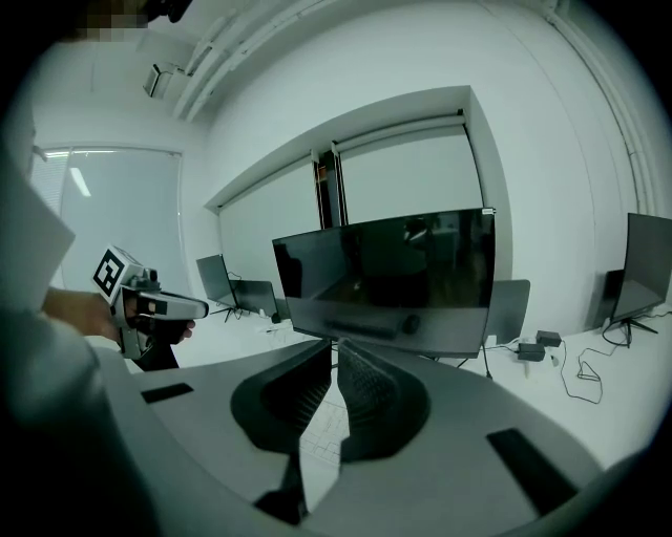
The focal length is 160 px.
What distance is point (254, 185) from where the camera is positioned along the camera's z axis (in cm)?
112.8

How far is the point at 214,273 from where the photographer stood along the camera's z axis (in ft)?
3.240

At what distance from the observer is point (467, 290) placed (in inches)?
11.09

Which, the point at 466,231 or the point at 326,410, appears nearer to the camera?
the point at 466,231

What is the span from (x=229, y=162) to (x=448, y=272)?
5.256 ft

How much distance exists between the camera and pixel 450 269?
291mm

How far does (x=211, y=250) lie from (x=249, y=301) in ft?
3.285

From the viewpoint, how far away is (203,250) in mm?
1446

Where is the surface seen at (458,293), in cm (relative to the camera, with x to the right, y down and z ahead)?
(26.3, 6.1, 29.4)

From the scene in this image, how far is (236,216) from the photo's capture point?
132.1 centimetres

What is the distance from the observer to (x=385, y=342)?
16.17 inches

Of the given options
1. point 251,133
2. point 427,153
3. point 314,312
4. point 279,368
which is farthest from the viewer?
point 251,133

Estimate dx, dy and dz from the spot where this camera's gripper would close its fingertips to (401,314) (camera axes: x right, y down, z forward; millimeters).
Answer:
(168, 69, 263)

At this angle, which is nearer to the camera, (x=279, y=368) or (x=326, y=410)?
(x=279, y=368)

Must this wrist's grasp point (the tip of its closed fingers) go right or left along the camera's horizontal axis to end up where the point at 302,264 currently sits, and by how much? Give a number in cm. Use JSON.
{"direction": "left", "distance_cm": 9.9}

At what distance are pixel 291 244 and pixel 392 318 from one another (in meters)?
0.365

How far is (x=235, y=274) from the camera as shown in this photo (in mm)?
1480

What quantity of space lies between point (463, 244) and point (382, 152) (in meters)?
0.698

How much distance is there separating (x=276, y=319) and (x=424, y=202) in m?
0.974

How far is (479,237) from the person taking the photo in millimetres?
249

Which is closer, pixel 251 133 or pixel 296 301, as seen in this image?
pixel 296 301

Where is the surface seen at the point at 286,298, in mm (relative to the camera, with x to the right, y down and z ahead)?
(-191, 126, 576)

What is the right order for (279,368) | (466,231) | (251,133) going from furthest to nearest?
(251,133)
(466,231)
(279,368)

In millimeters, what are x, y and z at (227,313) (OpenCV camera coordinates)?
(-901, 396, 1127)

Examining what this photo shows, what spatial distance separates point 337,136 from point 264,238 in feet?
2.830

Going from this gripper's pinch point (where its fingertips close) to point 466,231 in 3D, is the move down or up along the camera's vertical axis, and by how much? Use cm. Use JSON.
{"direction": "up", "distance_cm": 12.0}

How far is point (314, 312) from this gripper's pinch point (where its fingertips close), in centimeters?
42.7
